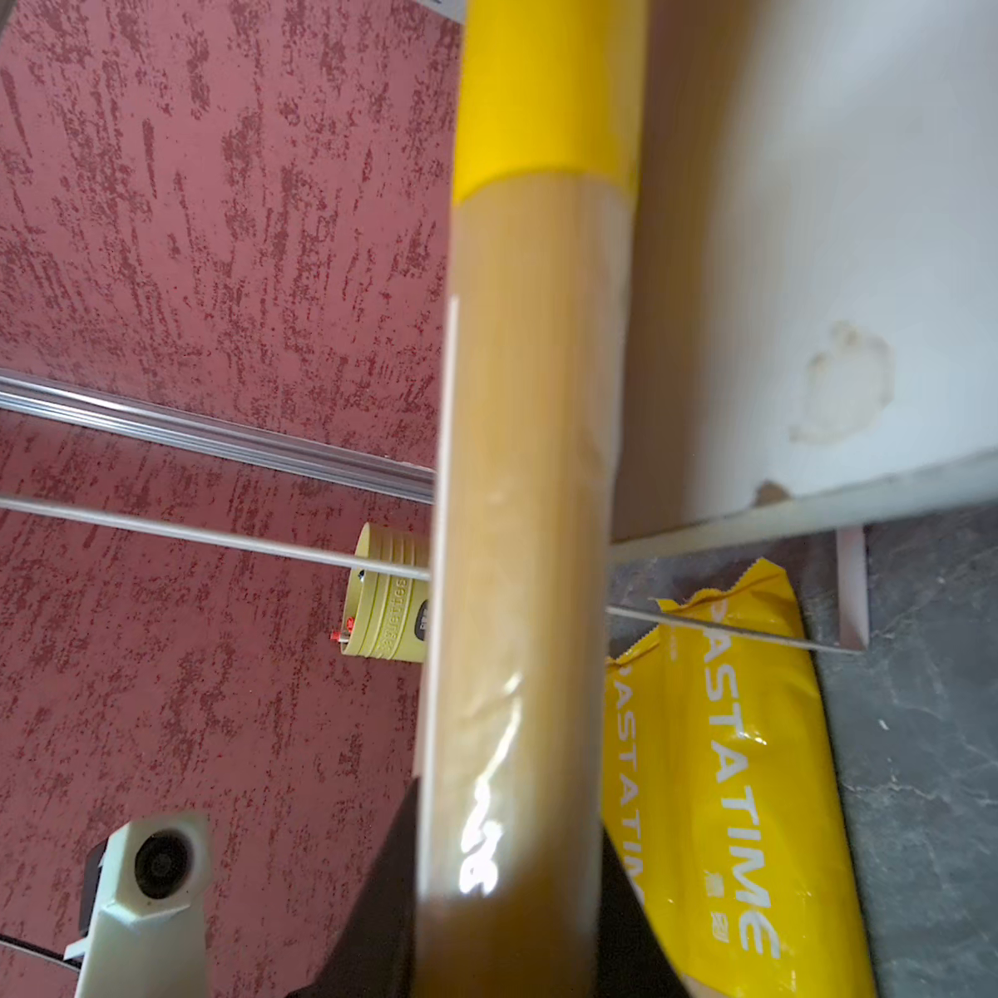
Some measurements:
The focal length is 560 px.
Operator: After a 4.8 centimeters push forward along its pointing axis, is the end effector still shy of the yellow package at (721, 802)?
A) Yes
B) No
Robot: A
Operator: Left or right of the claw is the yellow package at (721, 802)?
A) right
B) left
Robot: A
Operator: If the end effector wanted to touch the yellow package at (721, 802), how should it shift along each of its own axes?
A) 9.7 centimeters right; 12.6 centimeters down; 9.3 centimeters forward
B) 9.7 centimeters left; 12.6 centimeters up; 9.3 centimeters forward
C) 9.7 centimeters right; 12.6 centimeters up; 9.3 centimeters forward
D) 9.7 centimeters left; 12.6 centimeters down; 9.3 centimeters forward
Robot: A
